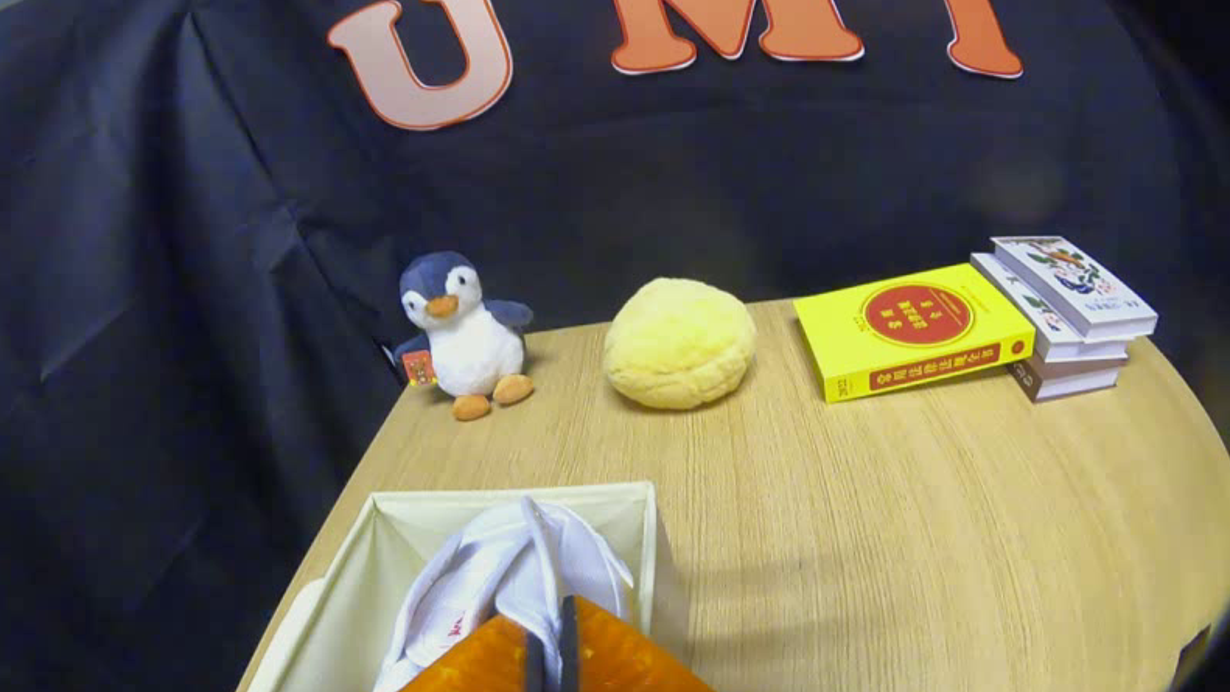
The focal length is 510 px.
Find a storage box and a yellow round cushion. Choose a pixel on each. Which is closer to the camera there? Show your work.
Storage box: at (328, 643), depth ≈ 24.6 cm
Yellow round cushion: at (681, 332), depth ≈ 48.4 cm
Comparison: 24.6 < 48.4
Answer: storage box
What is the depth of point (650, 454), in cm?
50.2
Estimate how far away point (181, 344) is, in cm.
73.6
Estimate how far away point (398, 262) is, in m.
0.898
